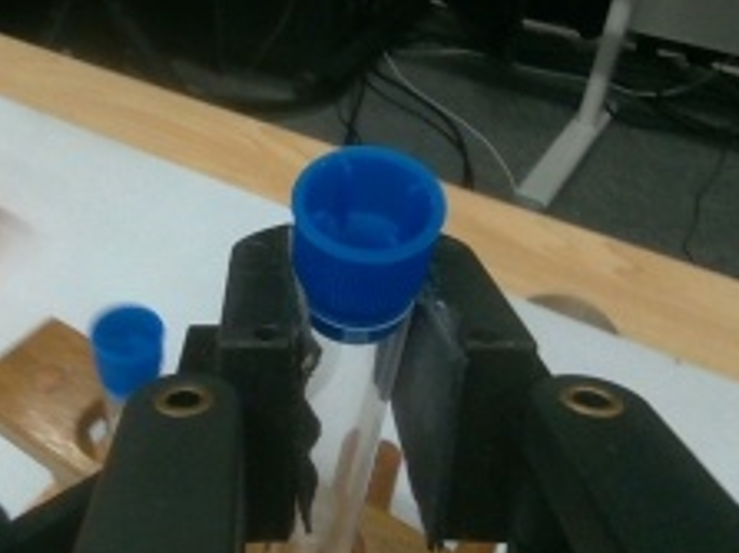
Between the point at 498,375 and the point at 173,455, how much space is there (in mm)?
34

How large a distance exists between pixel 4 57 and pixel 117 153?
21.9 cm

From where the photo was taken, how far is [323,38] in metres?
1.595

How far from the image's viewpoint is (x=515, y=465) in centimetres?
8.0

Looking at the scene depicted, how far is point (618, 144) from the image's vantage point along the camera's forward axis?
168.6cm

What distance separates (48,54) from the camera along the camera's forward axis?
56.0cm

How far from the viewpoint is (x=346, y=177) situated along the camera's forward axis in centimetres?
6.9

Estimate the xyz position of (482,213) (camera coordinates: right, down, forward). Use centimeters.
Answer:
(6.5, -3.8, 44.0)

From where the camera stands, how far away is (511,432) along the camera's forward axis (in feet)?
0.261

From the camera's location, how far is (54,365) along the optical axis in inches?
7.63

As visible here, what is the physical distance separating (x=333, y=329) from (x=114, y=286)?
0.959 feet

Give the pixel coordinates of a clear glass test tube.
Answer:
(349, 402)

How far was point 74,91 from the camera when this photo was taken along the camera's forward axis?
0.519 metres

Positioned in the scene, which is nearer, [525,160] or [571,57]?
[525,160]

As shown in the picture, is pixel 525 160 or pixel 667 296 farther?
pixel 525 160

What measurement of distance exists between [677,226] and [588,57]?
29.26 inches

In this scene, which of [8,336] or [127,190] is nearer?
[8,336]

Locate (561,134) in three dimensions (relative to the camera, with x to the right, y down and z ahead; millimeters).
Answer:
(418, -317, 1654)
